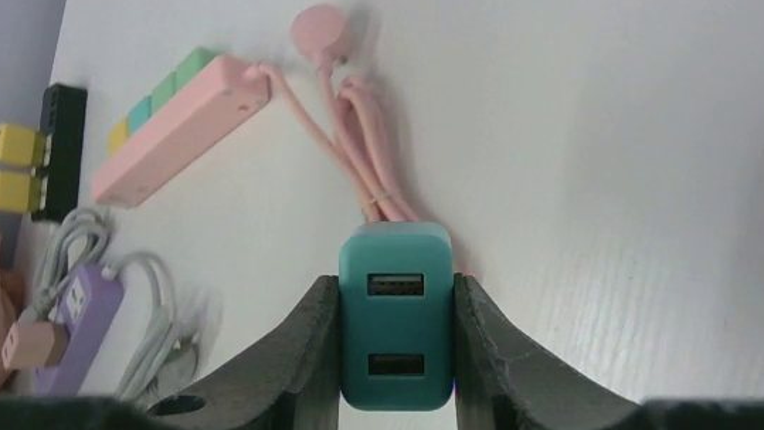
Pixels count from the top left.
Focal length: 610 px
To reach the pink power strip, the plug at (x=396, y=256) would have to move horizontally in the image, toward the left.
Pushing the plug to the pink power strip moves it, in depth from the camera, farther
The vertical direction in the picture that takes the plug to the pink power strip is up.
